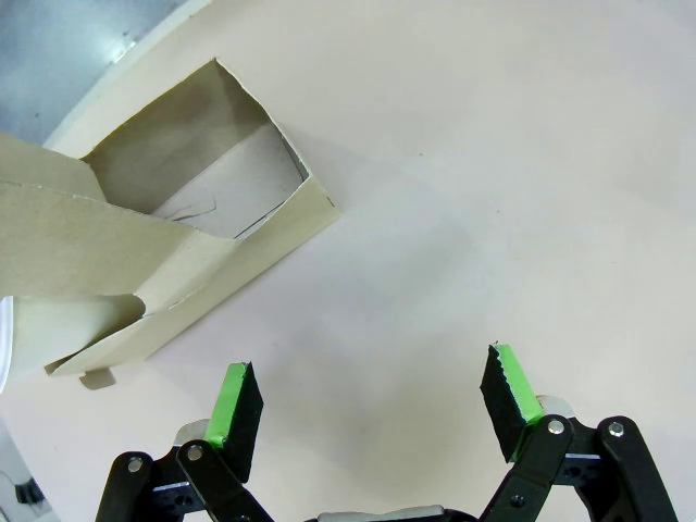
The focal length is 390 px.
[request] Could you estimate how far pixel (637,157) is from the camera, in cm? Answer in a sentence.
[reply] Relative to the camera, pixel (637,157) sits at a depth of 21.5 centimeters.
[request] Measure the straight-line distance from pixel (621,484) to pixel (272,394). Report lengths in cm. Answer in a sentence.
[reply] The estimated distance from pixel (272,394) to pixel (621,484) is 21.1 centimeters.
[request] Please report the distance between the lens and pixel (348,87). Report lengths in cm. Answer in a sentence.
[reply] The picture puts pixel (348,87) at a depth of 24.7 centimeters.
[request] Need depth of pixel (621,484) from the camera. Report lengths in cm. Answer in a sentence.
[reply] From the lens, pixel (621,484) is about 6.7 centimeters away.
